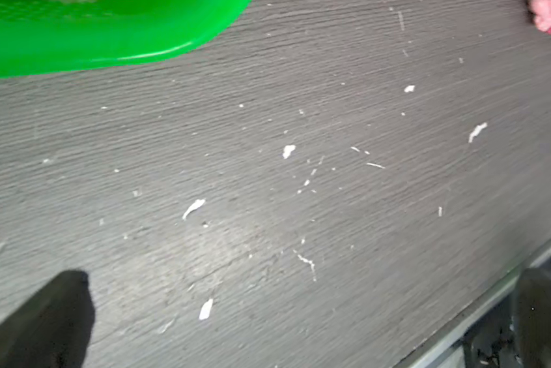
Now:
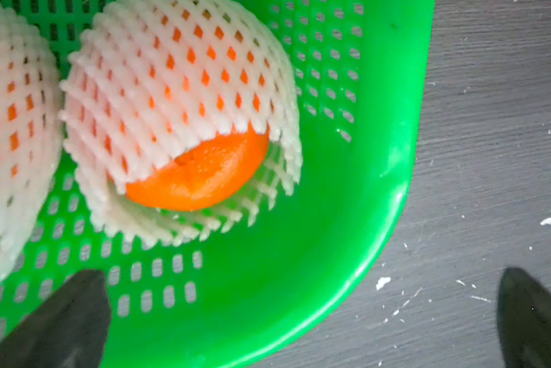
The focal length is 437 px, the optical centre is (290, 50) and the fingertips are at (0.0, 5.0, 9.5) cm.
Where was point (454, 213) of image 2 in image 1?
[335, 81]
